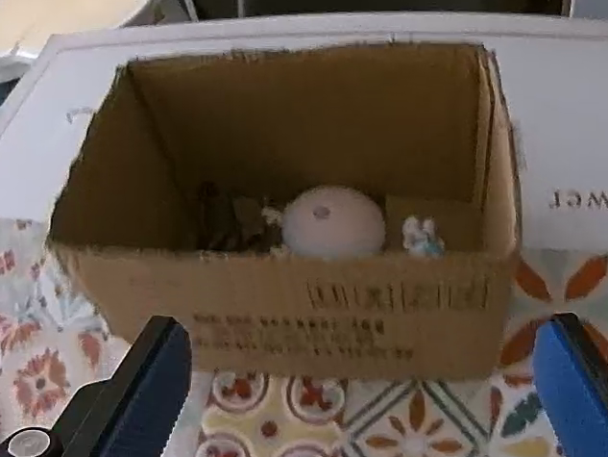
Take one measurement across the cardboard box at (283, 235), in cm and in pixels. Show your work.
Actual size ≈ 19.4 cm
Endpoints: (282, 373), (286, 52)
Size in pixels = √((286 - 282)² + (373 - 52)²) = 321 px
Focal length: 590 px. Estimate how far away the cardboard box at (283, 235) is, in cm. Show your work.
Depth = focal length × actual size / size in pixels = 590 × 19.4 / 321 = 35.7 cm
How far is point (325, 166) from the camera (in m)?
0.417
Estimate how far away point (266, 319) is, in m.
0.295
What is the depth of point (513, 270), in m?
0.253
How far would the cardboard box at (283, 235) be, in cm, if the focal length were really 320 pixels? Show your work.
Depth = focal length × actual size / size in pixels = 320 × 19.4 / 321 = 19.3 cm
